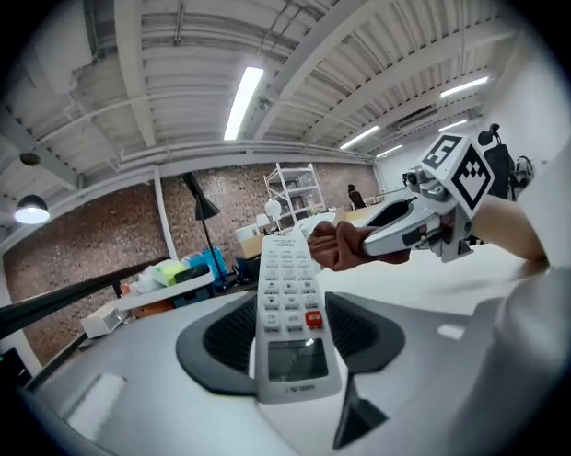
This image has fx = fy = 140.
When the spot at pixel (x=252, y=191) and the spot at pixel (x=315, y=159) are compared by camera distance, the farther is the spot at pixel (x=315, y=159).
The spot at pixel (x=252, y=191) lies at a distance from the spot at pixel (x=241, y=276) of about 254 cm.
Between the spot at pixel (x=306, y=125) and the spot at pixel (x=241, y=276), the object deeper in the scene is the spot at pixel (x=306, y=125).
